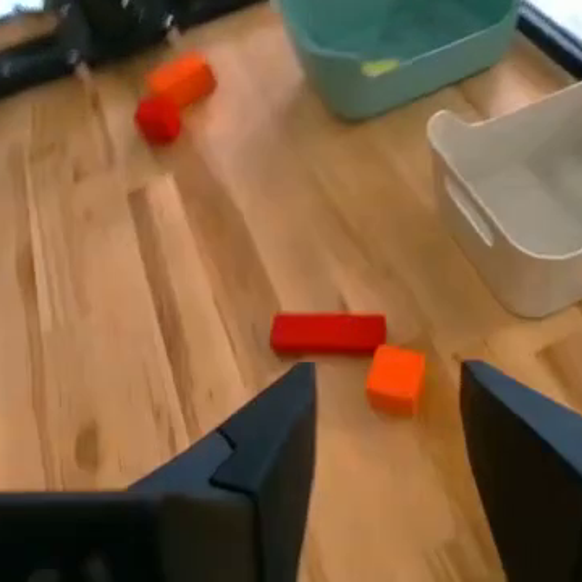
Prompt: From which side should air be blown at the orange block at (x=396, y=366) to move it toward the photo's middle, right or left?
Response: right

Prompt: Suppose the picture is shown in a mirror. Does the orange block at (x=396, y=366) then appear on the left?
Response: yes

